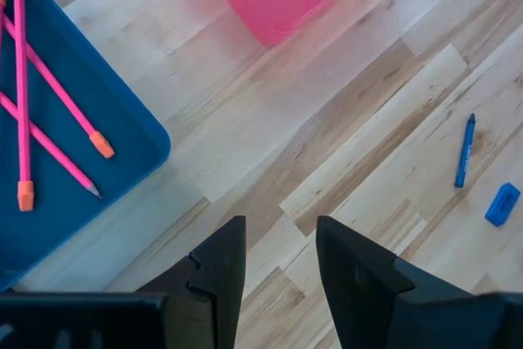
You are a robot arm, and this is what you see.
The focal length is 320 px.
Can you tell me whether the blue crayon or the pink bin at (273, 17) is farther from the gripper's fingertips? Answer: The blue crayon
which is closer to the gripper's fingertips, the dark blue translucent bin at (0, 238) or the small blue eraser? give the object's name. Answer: The dark blue translucent bin
